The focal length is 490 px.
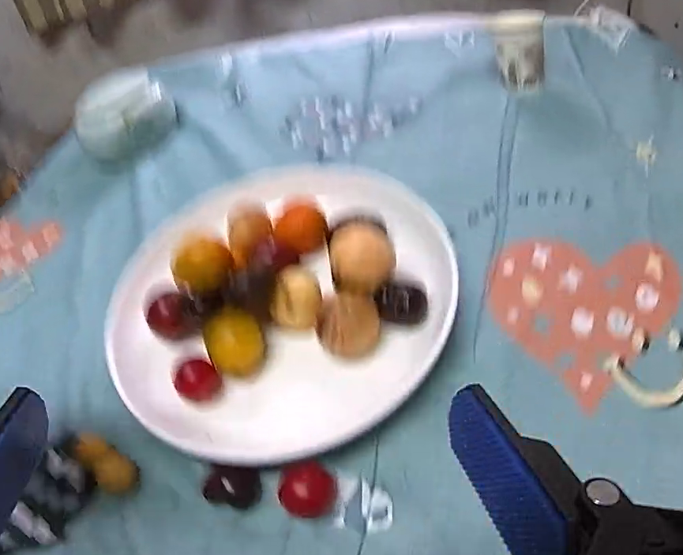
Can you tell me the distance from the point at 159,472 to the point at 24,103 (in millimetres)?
1603

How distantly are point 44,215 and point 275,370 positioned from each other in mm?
391

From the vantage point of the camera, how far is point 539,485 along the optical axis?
78 millimetres

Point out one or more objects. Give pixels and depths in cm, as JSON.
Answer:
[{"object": "red fruit", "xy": [306, 487], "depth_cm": 24.3}, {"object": "plate", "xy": [336, 401], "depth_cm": 29.4}, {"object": "dark fruit", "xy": [231, 485], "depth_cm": 25.3}]

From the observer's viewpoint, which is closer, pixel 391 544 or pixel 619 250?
pixel 391 544

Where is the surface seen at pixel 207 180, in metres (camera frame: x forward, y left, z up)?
(0.490, 0.140, 0.102)

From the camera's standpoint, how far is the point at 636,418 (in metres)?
0.250

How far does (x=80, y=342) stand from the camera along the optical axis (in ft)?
1.192

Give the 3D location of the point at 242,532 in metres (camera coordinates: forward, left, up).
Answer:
(0.249, 0.051, -0.148)

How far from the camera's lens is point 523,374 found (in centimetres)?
28.8

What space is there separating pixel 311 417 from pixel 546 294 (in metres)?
0.180

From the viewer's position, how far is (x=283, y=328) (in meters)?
0.340

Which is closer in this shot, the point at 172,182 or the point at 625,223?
the point at 625,223

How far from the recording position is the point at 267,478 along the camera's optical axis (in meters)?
0.272

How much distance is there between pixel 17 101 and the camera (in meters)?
1.329

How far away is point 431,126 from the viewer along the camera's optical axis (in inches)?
19.04

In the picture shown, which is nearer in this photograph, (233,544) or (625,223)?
(233,544)

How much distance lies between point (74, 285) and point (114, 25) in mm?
1084
